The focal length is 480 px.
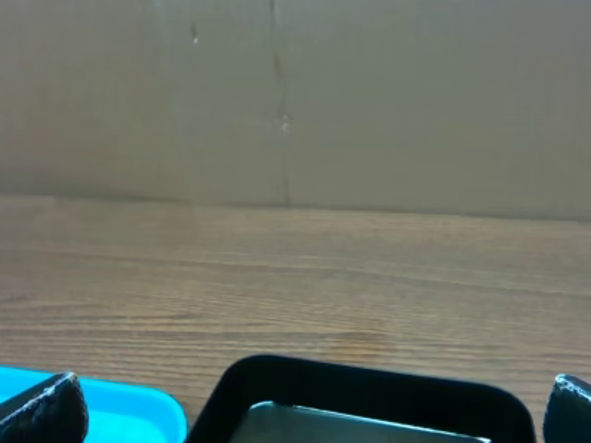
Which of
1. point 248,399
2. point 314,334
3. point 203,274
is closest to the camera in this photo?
point 248,399

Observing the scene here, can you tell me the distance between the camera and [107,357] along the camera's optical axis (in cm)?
40.1

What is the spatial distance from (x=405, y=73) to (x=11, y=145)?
0.61m

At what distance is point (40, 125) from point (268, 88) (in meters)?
0.36

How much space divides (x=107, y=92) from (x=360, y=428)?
1.808ft

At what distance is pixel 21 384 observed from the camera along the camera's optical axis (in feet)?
1.20

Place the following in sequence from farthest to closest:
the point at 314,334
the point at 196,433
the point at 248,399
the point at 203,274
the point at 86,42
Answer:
1. the point at 86,42
2. the point at 203,274
3. the point at 314,334
4. the point at 248,399
5. the point at 196,433

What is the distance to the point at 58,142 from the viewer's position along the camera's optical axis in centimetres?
72.5

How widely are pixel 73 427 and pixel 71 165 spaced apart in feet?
2.36

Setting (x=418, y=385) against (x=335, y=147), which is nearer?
(x=418, y=385)

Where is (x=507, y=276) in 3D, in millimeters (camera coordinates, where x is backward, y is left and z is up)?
(-478, -215, -56)

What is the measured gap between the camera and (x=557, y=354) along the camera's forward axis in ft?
1.21

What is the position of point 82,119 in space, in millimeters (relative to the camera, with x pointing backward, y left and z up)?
(-692, 302, 145)

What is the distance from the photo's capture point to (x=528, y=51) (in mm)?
515

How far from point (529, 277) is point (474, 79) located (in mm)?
231

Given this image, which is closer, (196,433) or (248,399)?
(196,433)

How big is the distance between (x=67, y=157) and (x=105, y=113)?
0.11 metres

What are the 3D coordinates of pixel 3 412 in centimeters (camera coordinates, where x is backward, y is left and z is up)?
(-7.5, 4.5, -3.0)

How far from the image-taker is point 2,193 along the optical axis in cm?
80.3

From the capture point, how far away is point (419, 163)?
599 millimetres

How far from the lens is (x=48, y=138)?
72.7 cm

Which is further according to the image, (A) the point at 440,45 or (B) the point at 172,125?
(B) the point at 172,125

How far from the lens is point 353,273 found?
0.50 meters
